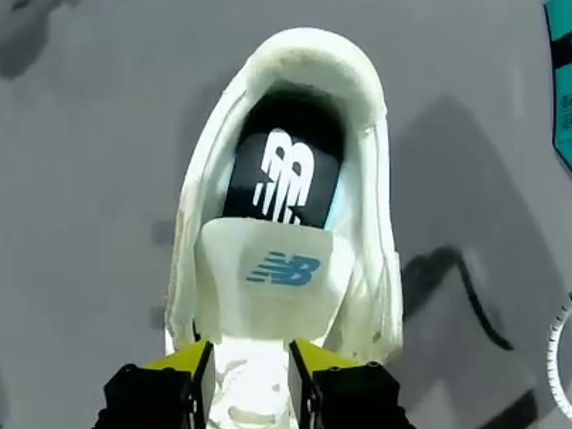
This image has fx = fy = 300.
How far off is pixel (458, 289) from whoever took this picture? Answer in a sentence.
The distance from the camera to pixel (458, 289) is 22.0 centimeters.
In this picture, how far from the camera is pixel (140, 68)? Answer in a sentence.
Looking through the camera, pixel (140, 68) is about 19.4 centimeters away.
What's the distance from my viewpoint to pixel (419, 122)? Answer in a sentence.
The scene depth at pixel (419, 122) is 21.7 centimeters.
